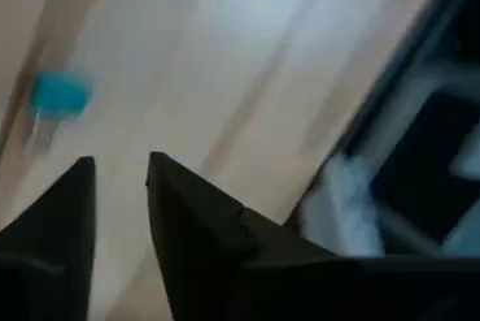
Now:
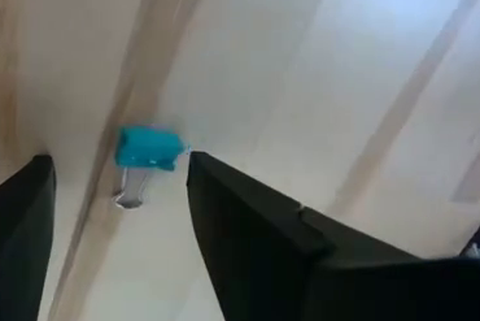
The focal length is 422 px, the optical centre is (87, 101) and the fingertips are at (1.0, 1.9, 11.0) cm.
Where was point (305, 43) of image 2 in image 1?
[189, 26]
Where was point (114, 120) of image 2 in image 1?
[30, 67]
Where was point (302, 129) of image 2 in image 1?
[186, 93]
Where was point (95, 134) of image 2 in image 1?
[12, 79]
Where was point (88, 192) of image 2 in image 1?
[2, 133]
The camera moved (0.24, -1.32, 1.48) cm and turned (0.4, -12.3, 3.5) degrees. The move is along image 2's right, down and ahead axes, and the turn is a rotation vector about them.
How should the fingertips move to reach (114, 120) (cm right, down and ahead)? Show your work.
In image 1: (30, 67)
Lens distortion: small
Without the rotation = (30, 67) rotated by (-0.4, 12.3, -3.5) degrees = (119, 71)
Shift in y = 71 - 120 = -49 px
Pixels from centre = 71 - 101 = -30 px
Depth = (focal length * move down - pixels from centre * move ahead) / shift = (422 * (-1.32) - (-30) * 1.48) / (-49) = (-557.04 - (-44.4)) / (-49) = -512.64 / (-49) = 10.5 cm
Right of the camera = (x - centre x) * depth / focal length = (114 - 87) * 10.5 / 422 = 0.7 cm
Down from the camera = (y - centre y) * depth / focal length = (120 - 101) * 10.5 / 422 = 0.5 cm
From the fingertips = (right, down, depth) - fingertips = (0.7, 0.5, 10.5) - (1.0, 1.9, 11.0) = (-0.3, -1.4, -0.5) cm
Between the fingers? maybe
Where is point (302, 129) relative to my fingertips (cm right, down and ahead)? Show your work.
In image 1: (186, 93)
Lens distortion: small
Without the rotation = (186, 93) rotated by (-0.4, 12.3, -3.5) degrees = (288, 86)
Shift in y = 86 - 129 = -43 px
Pixels from centre = 86 - 101 = -15 px
Depth = (focal length * move down - pixels from centre * move ahead) / shift = (422 * (-1.32) - (-15) * 1.48) / (-43) = (-557.04 - (-22.2)) / (-43) = -534.84 / (-43) = 12.4 cm
Right of the camera = (x - centre x) * depth / focal length = (302 - 87) * 12.4 / 422 = 6.3 cm
Down from the camera = (y - centre y) * depth / focal length = (129 - 101) * 12.4 / 422 = 0.8 cm
From the fingertips = (right, down, depth) - fingertips = (6.3, 0.8, 12.4) - (1.0, 1.9, 11.0) = (5.3, -1.1, 1.4) cm
Between the fingers? no
